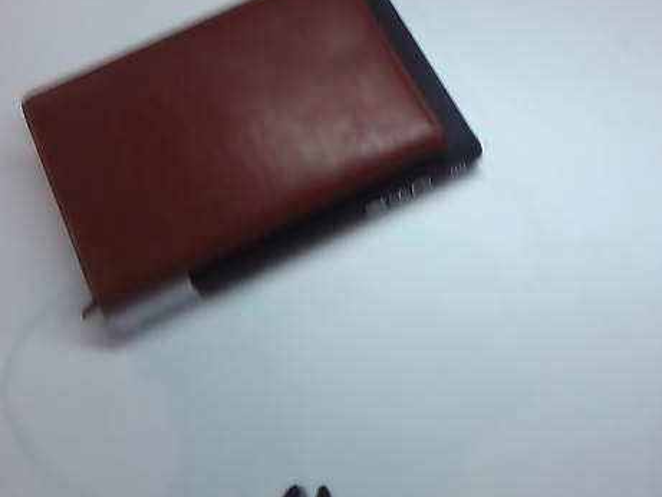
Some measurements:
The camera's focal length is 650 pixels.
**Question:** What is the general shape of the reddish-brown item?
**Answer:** Rectangular

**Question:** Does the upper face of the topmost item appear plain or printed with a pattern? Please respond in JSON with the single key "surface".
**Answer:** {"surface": "plain"}

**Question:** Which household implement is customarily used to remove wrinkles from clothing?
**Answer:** A clothes iron

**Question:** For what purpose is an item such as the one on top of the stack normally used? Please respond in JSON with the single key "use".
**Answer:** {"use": "reading or writing"}

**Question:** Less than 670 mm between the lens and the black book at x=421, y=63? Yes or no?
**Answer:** yes

